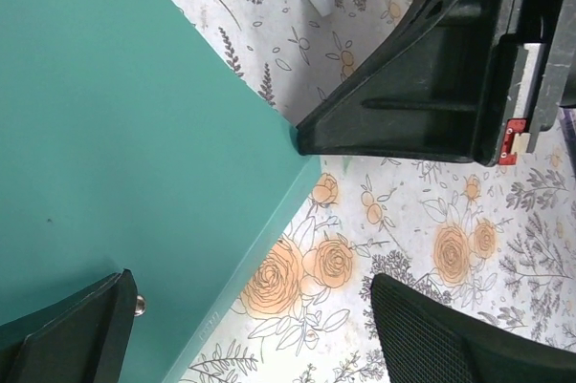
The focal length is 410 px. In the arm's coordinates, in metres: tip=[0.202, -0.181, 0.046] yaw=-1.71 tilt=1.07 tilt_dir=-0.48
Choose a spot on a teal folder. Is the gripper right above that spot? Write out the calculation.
Teal folder: pixel (70, 154)
Where the gripper would land: (213, 276)
Error right in the image ≈ -0.058 m
Error up in the image ≈ 0.044 m
Image right, in the arm's axes = (cos(yaw), sin(yaw)) = (cos(-1.71), sin(-1.71)) = (-0.139, -0.990)
Image up, in the arm's axes = (-sin(yaw), cos(yaw)) = (0.990, -0.139)
Move = error right · image right + error up · image up = -0.058 · (-0.139, -0.990) + 0.044 · (0.990, -0.139) = (0.052, 0.051) m
New position = tip + move = (0.202, -0.181) + (0.052, 0.051) = (0.254, -0.130) m
Distance to move = √(0.052² + 0.051²) = 0.073 m
Lined up (within 0.02 m)? 0.073 ≥ 0.02, so no
